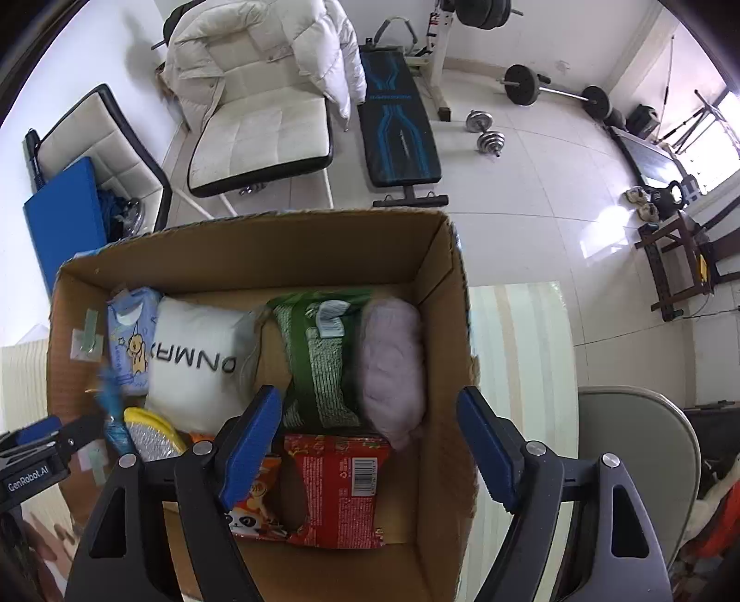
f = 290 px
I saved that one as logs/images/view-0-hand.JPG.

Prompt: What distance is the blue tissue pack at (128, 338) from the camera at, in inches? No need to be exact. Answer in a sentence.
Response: Along the camera's viewing axis, the blue tissue pack at (128, 338) is 8 in out.

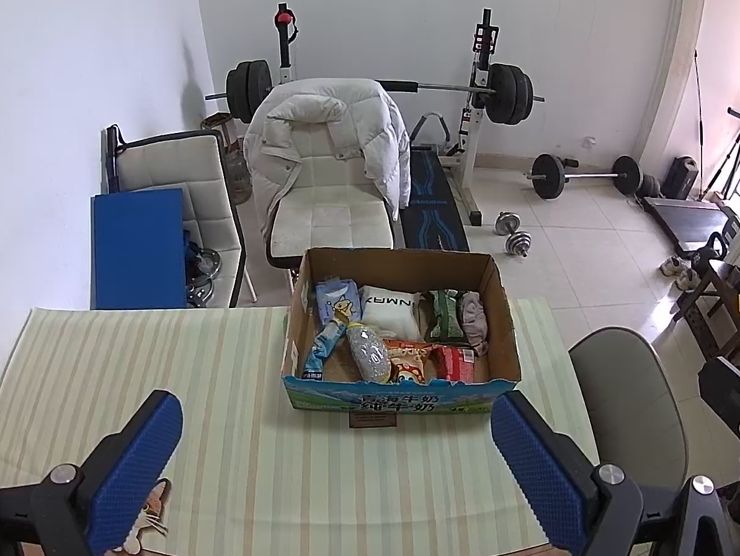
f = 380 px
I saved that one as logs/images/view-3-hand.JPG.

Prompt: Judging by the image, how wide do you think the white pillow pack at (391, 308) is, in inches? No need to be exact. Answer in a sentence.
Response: The width of the white pillow pack at (391, 308) is 3 in.

